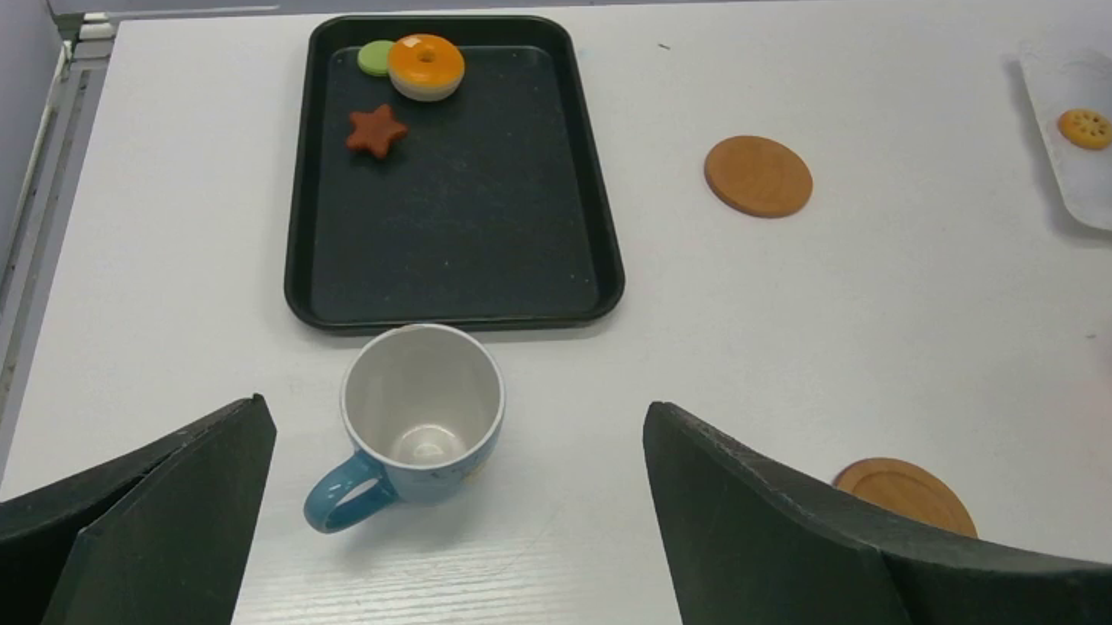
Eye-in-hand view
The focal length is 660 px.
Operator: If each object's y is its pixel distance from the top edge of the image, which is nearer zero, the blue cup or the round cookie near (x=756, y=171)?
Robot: The round cookie.
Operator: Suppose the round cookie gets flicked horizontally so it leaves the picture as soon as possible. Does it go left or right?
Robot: Right.
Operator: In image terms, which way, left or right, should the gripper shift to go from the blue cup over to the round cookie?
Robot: Right.
